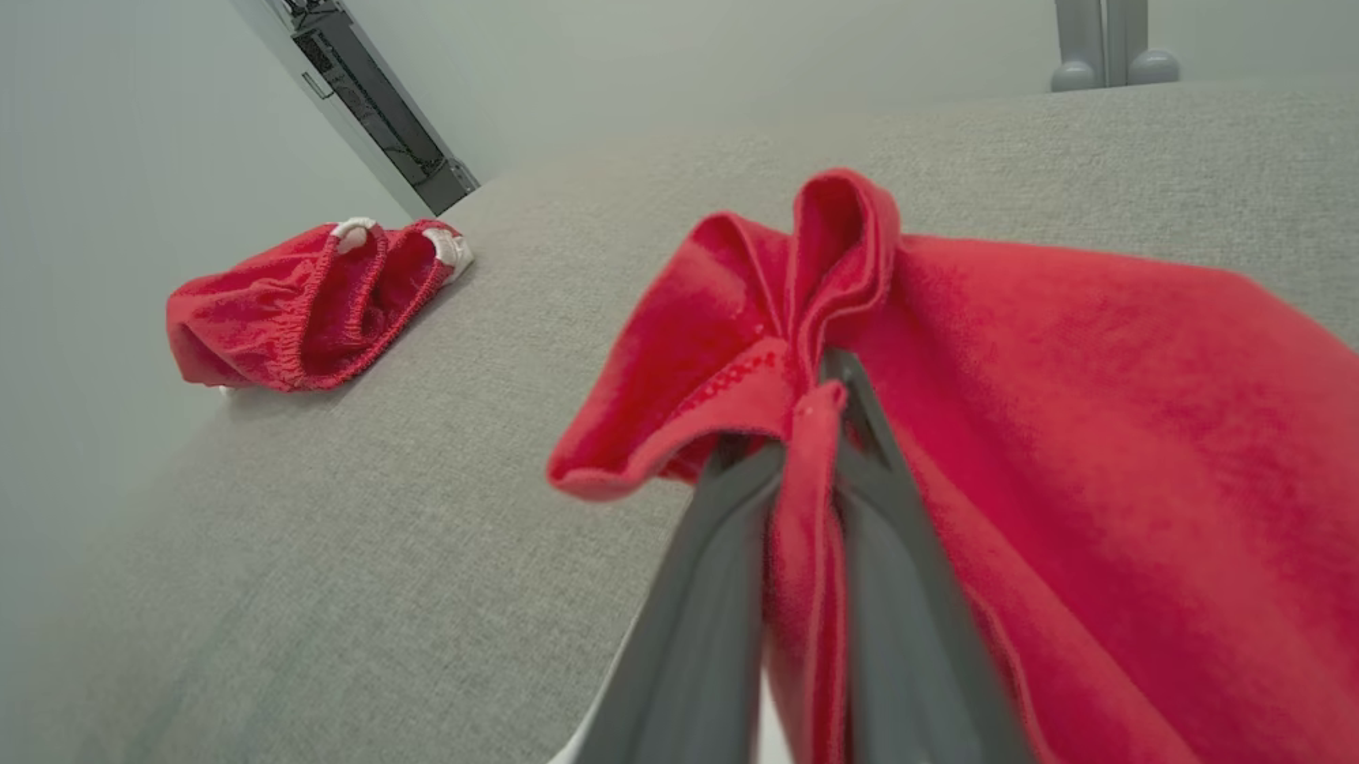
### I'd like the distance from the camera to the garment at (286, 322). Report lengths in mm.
around 358 millimetres

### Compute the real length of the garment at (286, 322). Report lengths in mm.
around 169 millimetres

